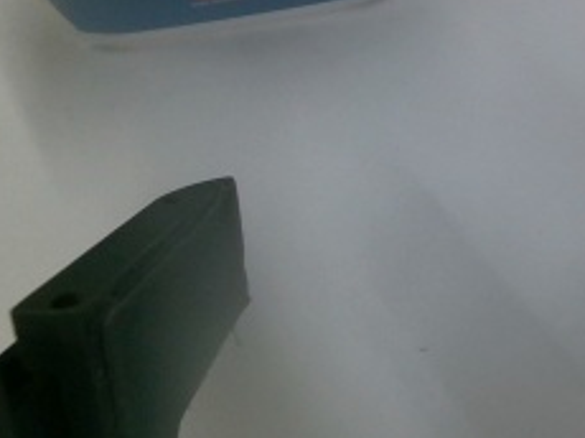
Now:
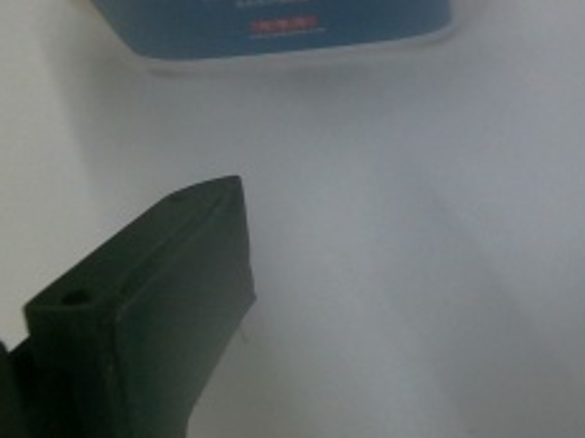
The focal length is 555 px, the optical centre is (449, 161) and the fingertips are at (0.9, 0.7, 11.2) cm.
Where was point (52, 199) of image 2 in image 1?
[12, 193]
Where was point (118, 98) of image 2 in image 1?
[65, 79]
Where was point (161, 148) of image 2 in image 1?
[120, 134]
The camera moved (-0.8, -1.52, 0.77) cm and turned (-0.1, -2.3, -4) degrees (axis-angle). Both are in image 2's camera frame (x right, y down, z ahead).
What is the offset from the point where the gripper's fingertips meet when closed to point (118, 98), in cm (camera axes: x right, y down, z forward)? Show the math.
In image 1: (65, 79)
Lens distortion: small
Without the rotation = (65, 79) rotated by (0.1, 2.3, 4) degrees = (103, 55)
Parallax in y = 55 - 98 = -43 px
Pixels from centre = 55 - 161 = -106 px
Depth = (focal length × move down - pixels from centre × move ahead) / parallax = (555 × (-1.52) - (-106) × 0.77) / (-43) = (-843.6 - (-81.62)) / (-43) = -761.98 / (-43) = 17.7 cm
Right of the camera ≈ -10.7 cm
Down from the camera ≈ -2.1 cm
From the fingertips = (right, down, depth) - fingertips = (-10.7, -2.1, 17.7) - (0.9, 0.7, 11.2) = (-11.6, -2.8, 6.5) cm
Between the fingers? no
